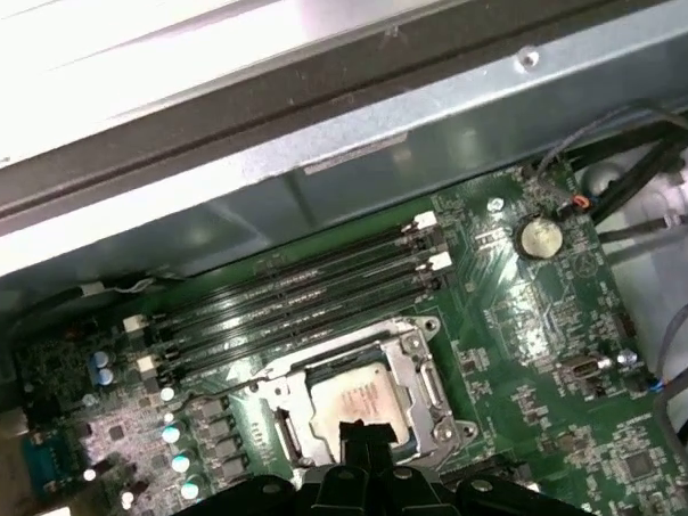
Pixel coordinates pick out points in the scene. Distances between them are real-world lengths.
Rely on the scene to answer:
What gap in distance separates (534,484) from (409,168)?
0.513 feet

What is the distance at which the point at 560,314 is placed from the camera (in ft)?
0.746

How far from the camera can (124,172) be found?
3.22 inches

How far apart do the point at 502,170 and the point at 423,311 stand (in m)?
0.083

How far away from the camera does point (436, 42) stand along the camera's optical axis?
8.2cm

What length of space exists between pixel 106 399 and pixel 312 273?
0.124m

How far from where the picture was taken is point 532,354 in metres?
0.226

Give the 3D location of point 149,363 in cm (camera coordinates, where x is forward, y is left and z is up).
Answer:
(20.8, 9.1, -5.0)

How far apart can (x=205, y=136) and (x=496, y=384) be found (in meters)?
0.196

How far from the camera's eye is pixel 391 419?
0.709 ft

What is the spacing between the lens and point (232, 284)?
0.228m

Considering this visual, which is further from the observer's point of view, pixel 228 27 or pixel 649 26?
pixel 228 27

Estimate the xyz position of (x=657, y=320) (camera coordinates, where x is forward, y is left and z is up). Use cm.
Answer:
(24.1, -16.9, -3.4)

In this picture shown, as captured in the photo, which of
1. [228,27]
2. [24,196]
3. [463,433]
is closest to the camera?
[24,196]

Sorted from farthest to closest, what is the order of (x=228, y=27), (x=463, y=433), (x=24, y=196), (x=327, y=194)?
1. (x=228, y=27)
2. (x=463, y=433)
3. (x=327, y=194)
4. (x=24, y=196)

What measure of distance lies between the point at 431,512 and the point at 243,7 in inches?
10.71

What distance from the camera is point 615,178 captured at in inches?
9.65

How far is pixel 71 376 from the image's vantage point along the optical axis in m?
0.227

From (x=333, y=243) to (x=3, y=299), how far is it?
0.138 m

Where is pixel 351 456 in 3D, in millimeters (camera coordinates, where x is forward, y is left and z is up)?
(127, -2, -57)

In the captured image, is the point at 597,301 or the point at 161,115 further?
the point at 597,301

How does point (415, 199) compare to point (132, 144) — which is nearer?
point (132, 144)

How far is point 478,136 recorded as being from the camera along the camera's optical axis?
15.5 centimetres
